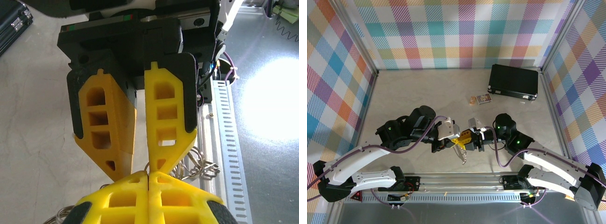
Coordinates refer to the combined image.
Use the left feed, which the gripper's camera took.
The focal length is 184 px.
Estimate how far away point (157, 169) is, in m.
0.10
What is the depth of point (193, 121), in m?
0.09
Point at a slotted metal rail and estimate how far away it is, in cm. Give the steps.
Position in the image: (224, 140)
Endpoints: (221, 153), (241, 150)
Size in pixels = √((241 - 221)² + (153 - 150)²) = 20 px
Real size ≈ 4.3 cm
Distance = focal length · real size / size in pixels = 184 · 4.3 / 20 = 39.6 cm
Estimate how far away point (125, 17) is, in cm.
10.5
